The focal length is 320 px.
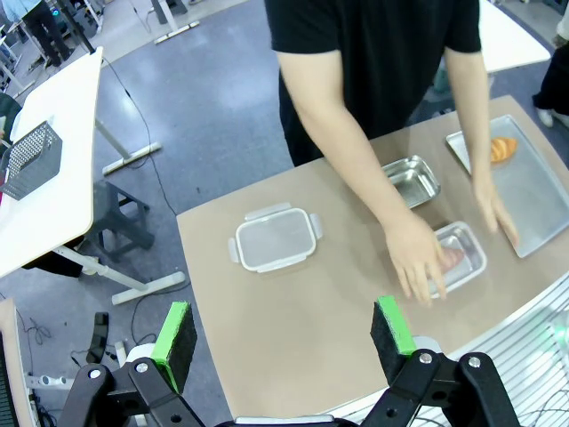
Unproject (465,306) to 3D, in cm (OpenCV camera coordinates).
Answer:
(42.9, 20.8, 66.1)

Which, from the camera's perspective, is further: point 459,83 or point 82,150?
point 82,150

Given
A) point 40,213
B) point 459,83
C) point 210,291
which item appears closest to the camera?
point 459,83

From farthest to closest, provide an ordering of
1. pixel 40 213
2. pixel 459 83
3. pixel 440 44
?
pixel 40 213
pixel 459 83
pixel 440 44

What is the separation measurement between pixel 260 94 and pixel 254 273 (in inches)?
70.40

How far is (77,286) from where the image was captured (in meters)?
1.81

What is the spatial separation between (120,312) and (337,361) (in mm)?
1534

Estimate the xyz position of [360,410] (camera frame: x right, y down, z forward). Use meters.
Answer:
(0.168, 0.424, 0.611)

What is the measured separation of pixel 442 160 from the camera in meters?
0.83

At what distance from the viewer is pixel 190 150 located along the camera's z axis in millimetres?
2096

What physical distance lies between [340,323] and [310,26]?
610mm

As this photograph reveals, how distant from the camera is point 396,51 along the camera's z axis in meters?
0.57

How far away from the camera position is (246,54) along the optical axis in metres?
2.48

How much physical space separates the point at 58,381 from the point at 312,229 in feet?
3.65

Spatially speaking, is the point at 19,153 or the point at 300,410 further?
the point at 19,153

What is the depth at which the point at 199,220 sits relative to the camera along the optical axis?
2.794ft

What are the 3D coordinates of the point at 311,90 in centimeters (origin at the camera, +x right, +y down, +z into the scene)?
(5.1, -23.8, 56.7)

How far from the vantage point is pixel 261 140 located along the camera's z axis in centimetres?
204.3

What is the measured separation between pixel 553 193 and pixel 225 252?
0.98m

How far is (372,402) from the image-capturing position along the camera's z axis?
61.5 centimetres

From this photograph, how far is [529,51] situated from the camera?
3.248ft

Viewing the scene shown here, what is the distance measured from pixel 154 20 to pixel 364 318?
12.994 feet

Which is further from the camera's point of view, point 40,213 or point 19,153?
point 19,153
